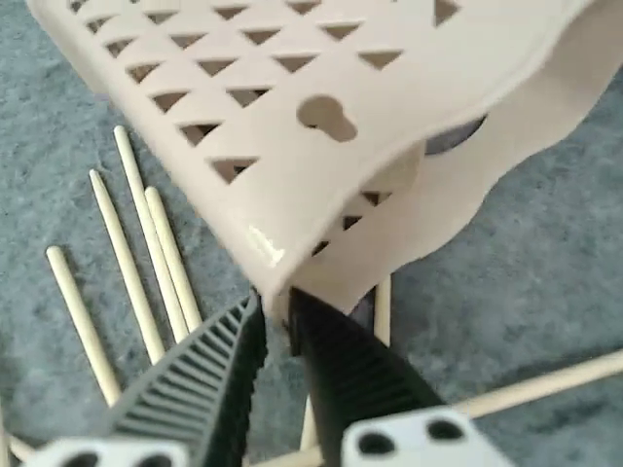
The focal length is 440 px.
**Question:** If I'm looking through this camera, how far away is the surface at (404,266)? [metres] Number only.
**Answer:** 0.168

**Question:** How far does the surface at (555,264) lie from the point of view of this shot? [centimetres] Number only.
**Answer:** 16.5

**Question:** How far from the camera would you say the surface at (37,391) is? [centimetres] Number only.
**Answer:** 17.6

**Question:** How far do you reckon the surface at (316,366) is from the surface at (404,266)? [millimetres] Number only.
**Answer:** 81

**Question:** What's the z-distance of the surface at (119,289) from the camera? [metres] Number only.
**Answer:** 0.186

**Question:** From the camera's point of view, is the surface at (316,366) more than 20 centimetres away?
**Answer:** Nope

